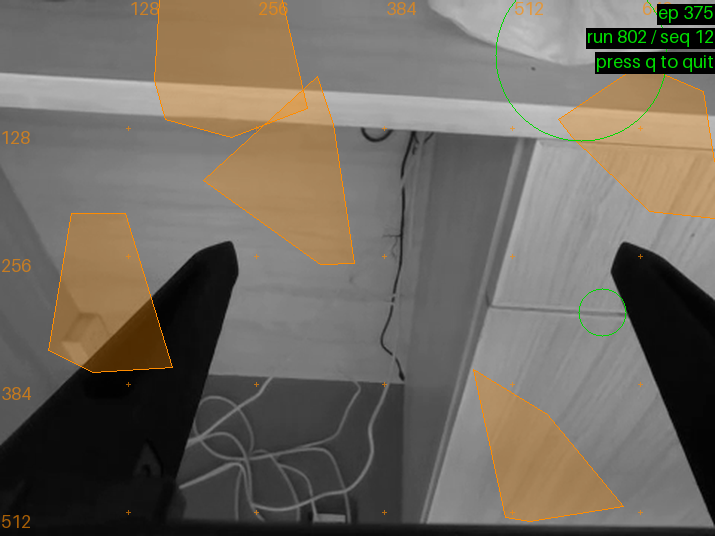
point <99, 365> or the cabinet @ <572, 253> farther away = the cabinet @ <572, 253>
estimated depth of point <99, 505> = 6.6 cm
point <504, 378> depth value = 36.3 cm
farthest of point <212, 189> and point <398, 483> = point <398, 483>
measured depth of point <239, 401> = 110.9 cm
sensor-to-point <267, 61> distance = 25.8 cm
